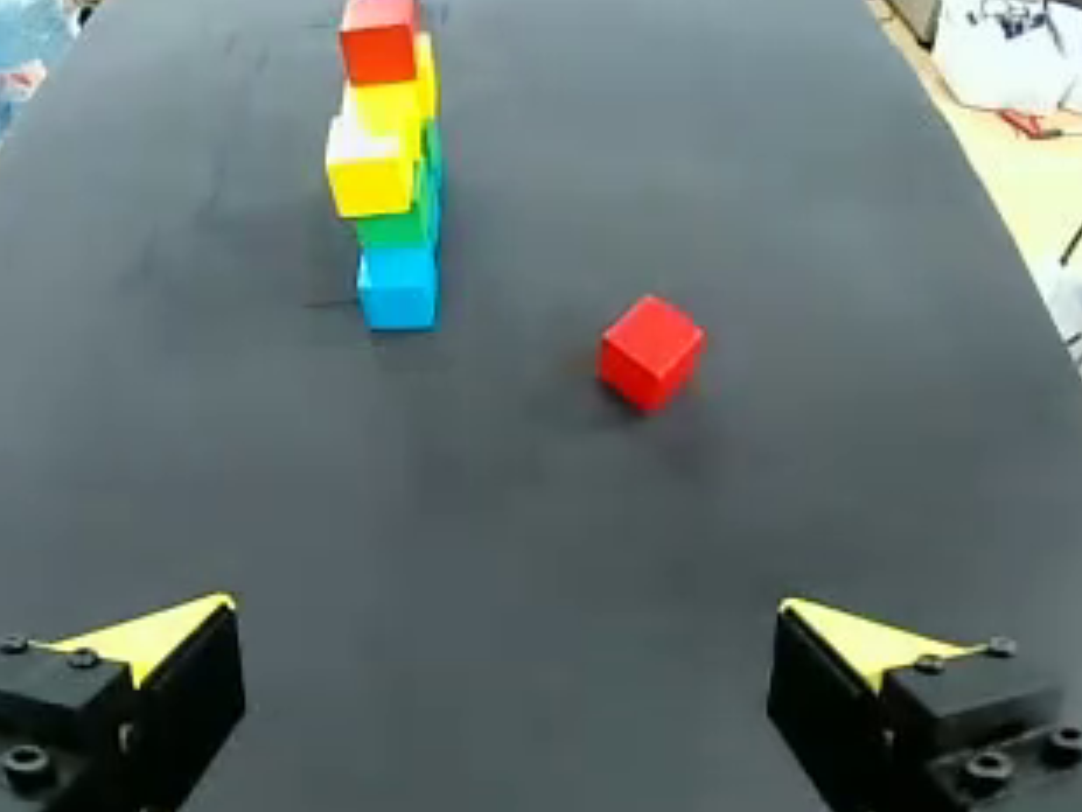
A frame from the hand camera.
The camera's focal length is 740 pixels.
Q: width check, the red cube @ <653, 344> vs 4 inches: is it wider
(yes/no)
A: no
